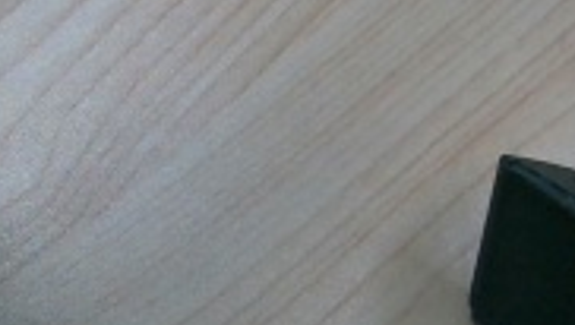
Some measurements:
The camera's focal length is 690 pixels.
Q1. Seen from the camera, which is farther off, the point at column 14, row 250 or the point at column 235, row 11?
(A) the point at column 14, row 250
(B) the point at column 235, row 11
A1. B

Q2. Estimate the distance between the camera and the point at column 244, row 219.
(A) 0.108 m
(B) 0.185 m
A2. A

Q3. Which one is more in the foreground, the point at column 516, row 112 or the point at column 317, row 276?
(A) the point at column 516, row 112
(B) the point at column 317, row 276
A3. B

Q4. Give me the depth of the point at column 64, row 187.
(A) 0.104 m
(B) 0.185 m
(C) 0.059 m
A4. A

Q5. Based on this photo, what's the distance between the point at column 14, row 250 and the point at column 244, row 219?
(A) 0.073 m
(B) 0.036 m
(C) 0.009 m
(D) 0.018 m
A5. B

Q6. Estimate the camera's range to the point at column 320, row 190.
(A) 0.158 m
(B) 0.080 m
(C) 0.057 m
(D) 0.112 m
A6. D

